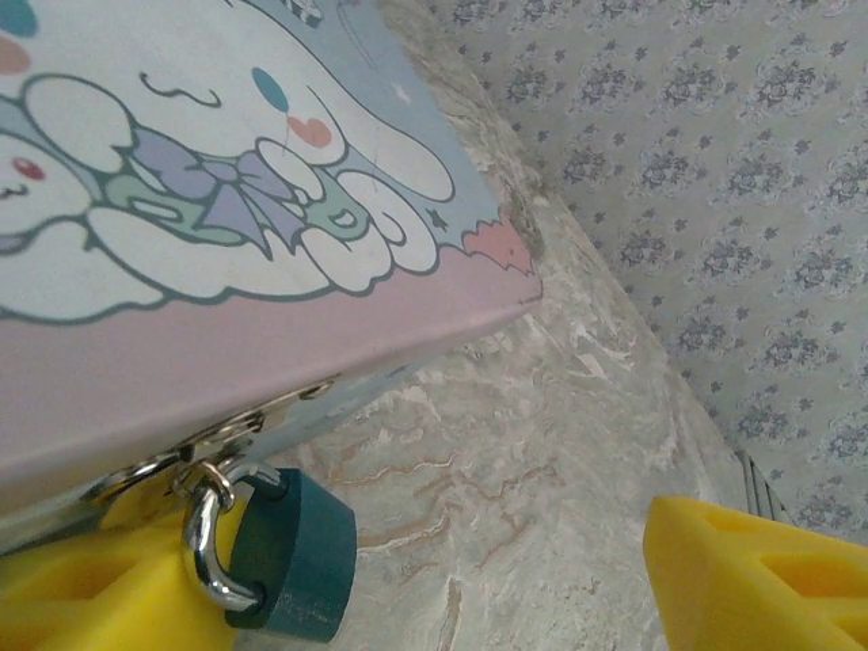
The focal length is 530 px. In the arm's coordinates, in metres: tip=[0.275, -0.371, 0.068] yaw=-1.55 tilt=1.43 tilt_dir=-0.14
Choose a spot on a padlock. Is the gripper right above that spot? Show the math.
Padlock: at (288, 583)
Going straight down, the gripper lands at: (255, 614)
Error right in the image: about -0.019 m, ignoring height (the point only appears right of the landing spot because of the viewpoint)
Error up in the image: about -0.014 m, ignoring height (the point only appears above the landing spot because of the viewpoint)
Image right, in the arm's axes = (cos(yaw), sin(yaw)) = (cos(-1.55), sin(-1.55)) = (0.021, -1.000)
Image up, in the arm's axes = (-sin(yaw), cos(yaw)) = (1.000, 0.021)
Move = error right * image right + error up * image up = -0.019 * (0.021, -1.000) + (-0.014) * (1.000, 0.021) = (-0.014, 0.019) m
Target = tip + move = (0.275, -0.371) + (-0.014, 0.019) = (0.261, -0.352) m
Length of the move = sqrt((-0.014)^2 + 0.019^2) = 0.024 m
Lined up (within 0.02 m)? 0.024 >= 0.02, so no
